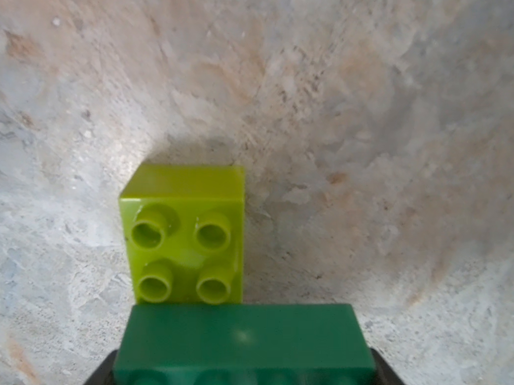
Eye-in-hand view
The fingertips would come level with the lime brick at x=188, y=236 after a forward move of 0.6 cm.
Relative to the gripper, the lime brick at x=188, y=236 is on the left.
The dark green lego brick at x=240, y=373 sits 2.0 cm from the gripper's fingertips.
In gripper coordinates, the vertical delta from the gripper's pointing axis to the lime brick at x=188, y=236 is 3.7 cm up.
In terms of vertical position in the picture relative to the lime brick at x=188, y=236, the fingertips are further down.
